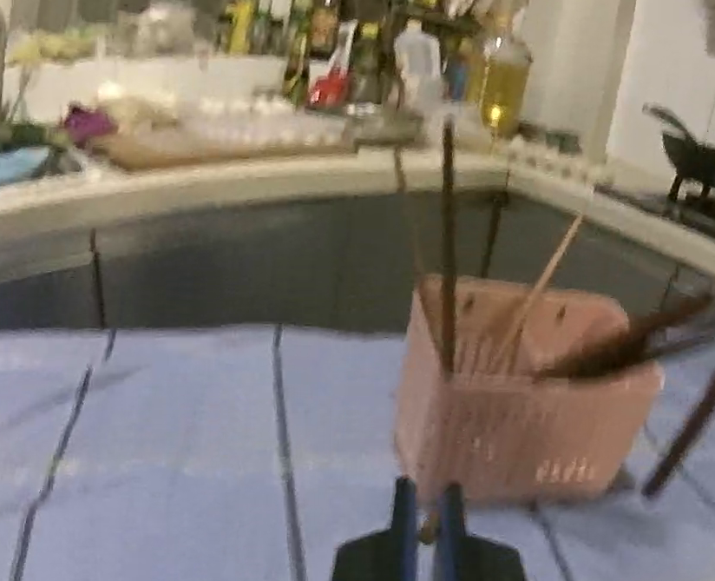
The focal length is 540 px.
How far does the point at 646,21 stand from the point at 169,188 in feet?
4.191

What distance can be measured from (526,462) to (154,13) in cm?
110.6

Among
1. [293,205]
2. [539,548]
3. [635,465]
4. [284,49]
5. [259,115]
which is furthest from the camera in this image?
[284,49]

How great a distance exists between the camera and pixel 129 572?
0.242 metres

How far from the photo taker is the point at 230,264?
697mm

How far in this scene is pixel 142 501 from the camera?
29.0 centimetres

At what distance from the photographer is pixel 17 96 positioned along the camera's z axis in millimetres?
834

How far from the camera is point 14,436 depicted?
31.8 centimetres

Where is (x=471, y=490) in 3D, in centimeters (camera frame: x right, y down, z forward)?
(7.2, 12.6, 31.8)

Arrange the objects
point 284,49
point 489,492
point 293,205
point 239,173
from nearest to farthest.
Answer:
1. point 489,492
2. point 239,173
3. point 293,205
4. point 284,49

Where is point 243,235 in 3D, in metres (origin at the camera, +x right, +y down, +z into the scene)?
(-0.150, -0.074, 0.695)

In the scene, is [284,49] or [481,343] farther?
[284,49]

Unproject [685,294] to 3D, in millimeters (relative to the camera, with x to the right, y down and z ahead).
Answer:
(529, -10, 757)

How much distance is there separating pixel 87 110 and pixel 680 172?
3.684 feet

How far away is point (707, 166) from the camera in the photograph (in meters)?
0.827

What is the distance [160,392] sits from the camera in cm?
38.9

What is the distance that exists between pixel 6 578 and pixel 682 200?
1.199 meters

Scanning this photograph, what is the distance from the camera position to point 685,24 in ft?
3.546

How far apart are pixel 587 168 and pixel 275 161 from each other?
25.83 inches

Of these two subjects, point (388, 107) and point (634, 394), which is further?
point (388, 107)

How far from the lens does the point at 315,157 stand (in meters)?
0.798

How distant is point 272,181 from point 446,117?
543mm

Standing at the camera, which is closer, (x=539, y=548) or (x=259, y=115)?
(x=539, y=548)
